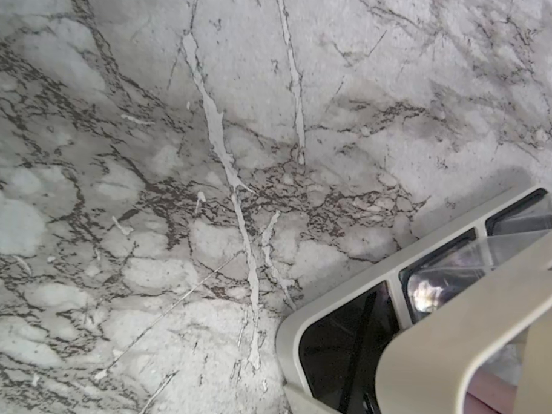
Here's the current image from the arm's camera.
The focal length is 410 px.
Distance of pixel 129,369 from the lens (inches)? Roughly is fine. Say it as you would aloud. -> seven inches
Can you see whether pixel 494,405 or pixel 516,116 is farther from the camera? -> pixel 516,116
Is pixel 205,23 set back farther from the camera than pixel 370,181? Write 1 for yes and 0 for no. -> 0
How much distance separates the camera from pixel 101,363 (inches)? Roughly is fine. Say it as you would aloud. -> six inches
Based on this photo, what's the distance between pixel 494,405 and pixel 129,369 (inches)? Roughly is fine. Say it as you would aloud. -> six inches
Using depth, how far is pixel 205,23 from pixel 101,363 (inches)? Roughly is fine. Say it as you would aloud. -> six inches
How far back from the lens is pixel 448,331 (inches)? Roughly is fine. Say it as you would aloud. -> five inches
